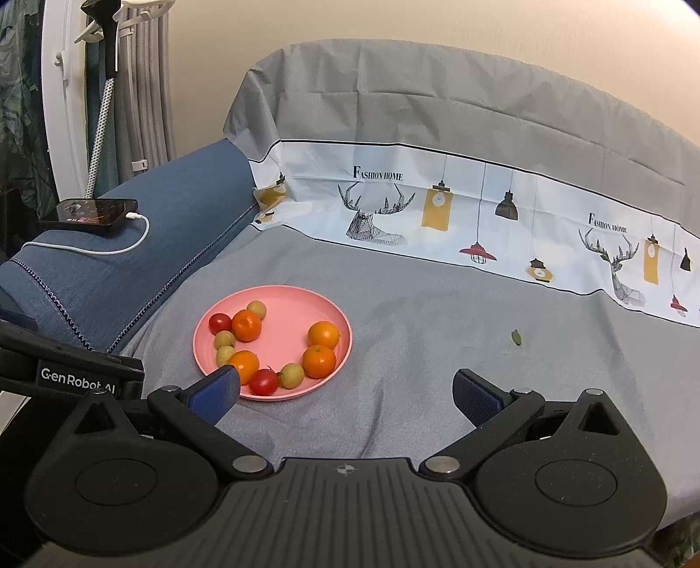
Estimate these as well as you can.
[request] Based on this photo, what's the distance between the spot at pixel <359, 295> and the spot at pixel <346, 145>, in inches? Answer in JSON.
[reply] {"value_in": 15.4}
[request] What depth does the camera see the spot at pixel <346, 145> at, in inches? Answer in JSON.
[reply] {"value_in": 27.7}
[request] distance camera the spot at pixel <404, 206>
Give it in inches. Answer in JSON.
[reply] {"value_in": 28.4}
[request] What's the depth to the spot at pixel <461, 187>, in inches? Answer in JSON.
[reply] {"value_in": 27.2}
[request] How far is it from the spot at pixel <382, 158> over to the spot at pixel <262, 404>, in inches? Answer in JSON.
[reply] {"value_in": 23.1}
